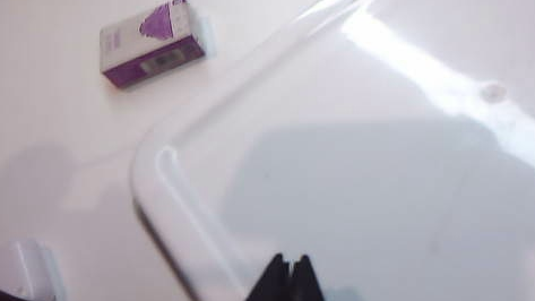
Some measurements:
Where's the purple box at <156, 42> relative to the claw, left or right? Left.
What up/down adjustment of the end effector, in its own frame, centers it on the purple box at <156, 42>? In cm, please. 10.3 cm down.
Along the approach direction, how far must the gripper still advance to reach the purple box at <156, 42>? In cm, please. 28.6 cm.
